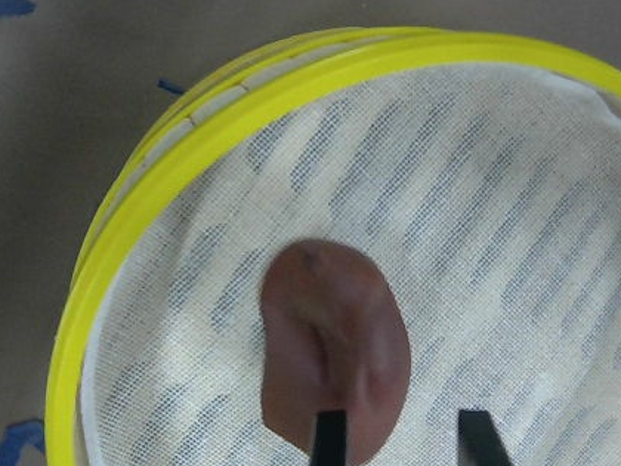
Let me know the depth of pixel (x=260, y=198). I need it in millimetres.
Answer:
210mm
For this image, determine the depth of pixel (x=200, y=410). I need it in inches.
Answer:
8.9in
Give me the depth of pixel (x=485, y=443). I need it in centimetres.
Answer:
14.0cm
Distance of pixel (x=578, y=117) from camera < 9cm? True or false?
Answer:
false
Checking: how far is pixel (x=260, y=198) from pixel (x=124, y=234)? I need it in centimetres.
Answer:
4.5cm
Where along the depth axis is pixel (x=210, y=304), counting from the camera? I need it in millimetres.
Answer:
217mm
